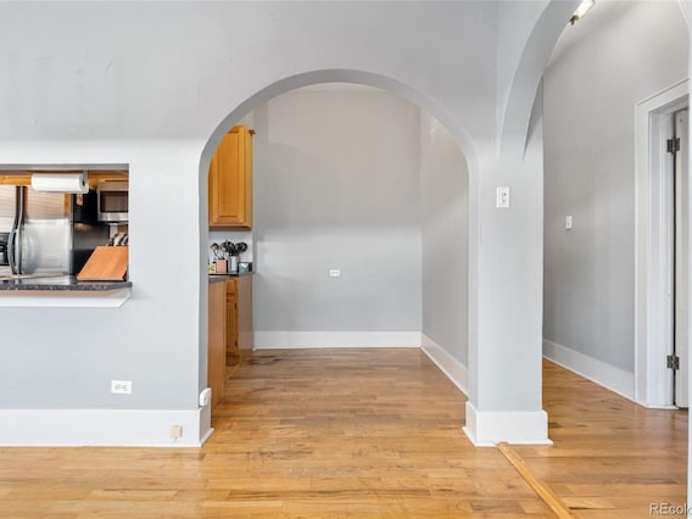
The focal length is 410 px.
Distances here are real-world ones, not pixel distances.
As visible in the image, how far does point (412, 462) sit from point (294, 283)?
10.5 ft

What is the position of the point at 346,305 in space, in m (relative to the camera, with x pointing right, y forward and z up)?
(0.00, 5.16, -0.57)

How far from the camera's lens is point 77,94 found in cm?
239

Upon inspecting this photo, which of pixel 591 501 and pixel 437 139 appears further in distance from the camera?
pixel 437 139

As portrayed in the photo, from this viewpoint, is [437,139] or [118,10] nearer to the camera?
[118,10]

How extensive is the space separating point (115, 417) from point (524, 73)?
9.81 ft

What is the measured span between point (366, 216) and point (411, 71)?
9.21ft

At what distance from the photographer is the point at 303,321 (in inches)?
201

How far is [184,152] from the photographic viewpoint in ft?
7.88

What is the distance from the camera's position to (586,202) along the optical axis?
3804mm

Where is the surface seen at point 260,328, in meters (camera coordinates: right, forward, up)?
(-1.06, 5.08, -0.85)

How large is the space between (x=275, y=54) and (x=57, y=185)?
5.11 ft

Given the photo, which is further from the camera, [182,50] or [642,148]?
[642,148]

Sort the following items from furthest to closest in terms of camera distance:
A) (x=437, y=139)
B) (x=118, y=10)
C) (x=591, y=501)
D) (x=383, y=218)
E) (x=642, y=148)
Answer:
(x=383, y=218), (x=437, y=139), (x=642, y=148), (x=118, y=10), (x=591, y=501)

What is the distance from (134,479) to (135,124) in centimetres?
192

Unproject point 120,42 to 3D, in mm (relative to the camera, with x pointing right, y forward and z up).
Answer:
(-1324, 2391, 1273)

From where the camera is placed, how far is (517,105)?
2.34 meters

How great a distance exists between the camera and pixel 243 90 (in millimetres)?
2417

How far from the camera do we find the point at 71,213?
4.30 m

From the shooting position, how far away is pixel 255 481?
79.1 inches

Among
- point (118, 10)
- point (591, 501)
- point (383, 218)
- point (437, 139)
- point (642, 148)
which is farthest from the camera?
point (383, 218)

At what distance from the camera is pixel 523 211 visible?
2.49 m

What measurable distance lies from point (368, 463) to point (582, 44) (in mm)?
3980
